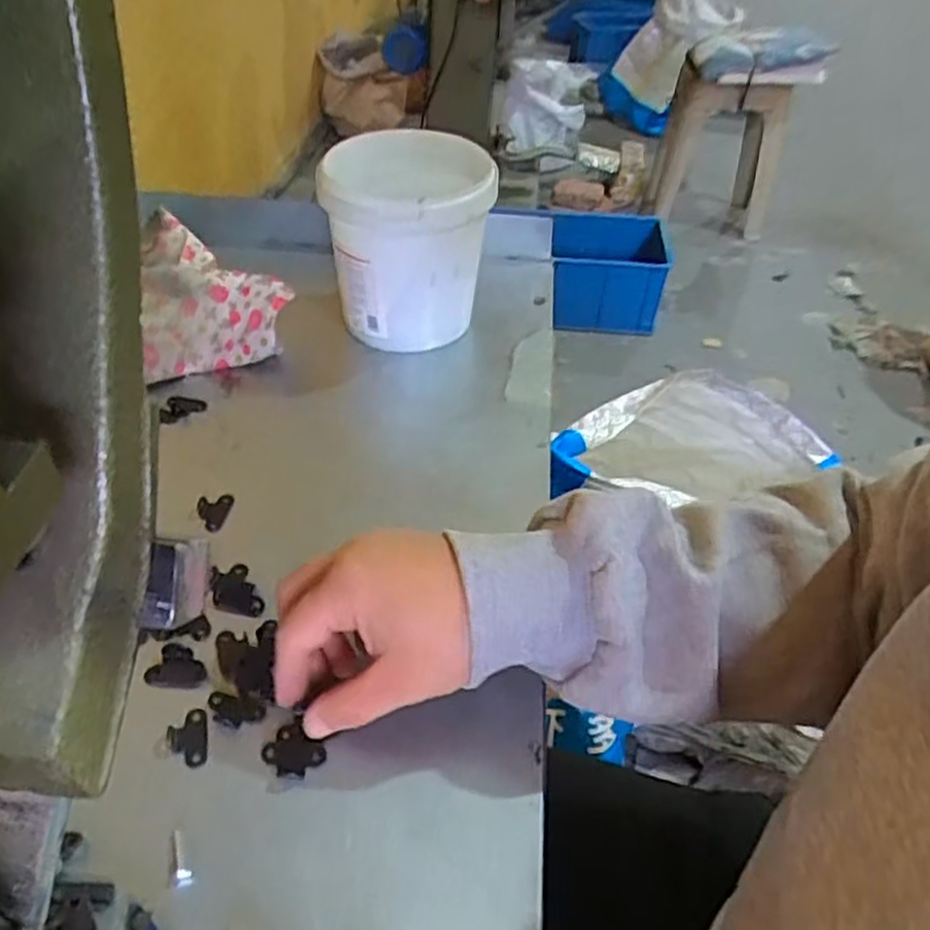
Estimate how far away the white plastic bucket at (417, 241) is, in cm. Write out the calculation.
Edge pixels: (406, 129), (406, 353)
Actual size ≈ 17.1 cm
Size in the image = 353 - 129 = 224 px
Focal length ≈ 750 px
Depth = focal length * actual size / size in the image = 750 * 17.1 / 224 = 57.3 cm
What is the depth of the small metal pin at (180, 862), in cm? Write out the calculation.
Edge pixels: (173, 831), (184, 887)
Actual size ≈ 2.4 cm
Size in the image = sqrt((184 - 173)^2 + (887 - 831)^2) = 57 px
Depth = focal length * actual size / size in the image = 750 * 2.4 / 57 = 31.6 cm
